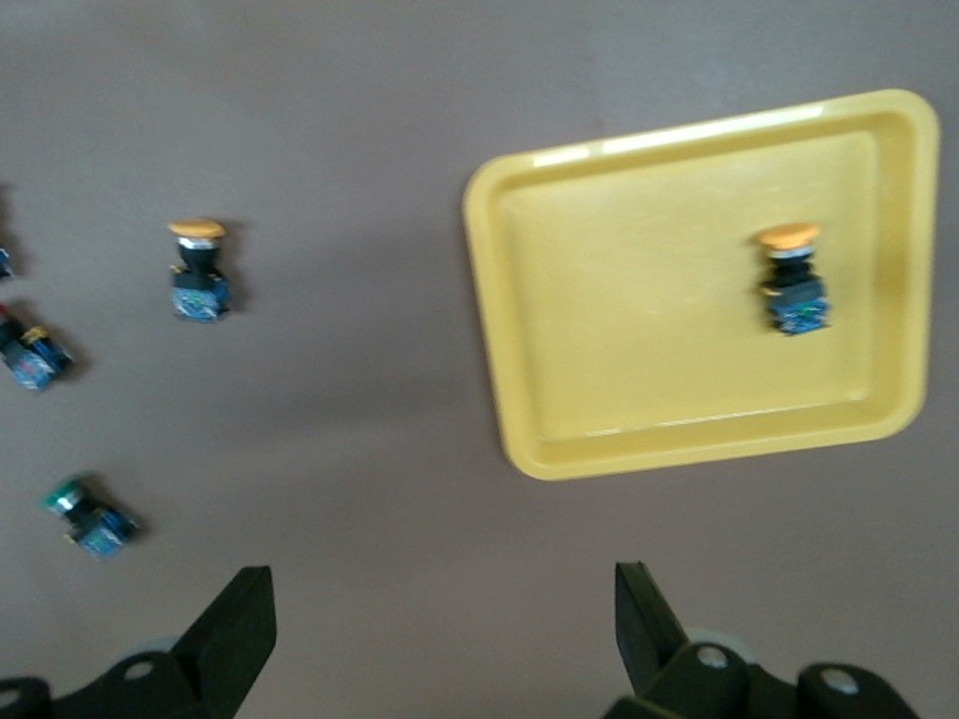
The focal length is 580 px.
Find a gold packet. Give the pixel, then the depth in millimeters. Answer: not found
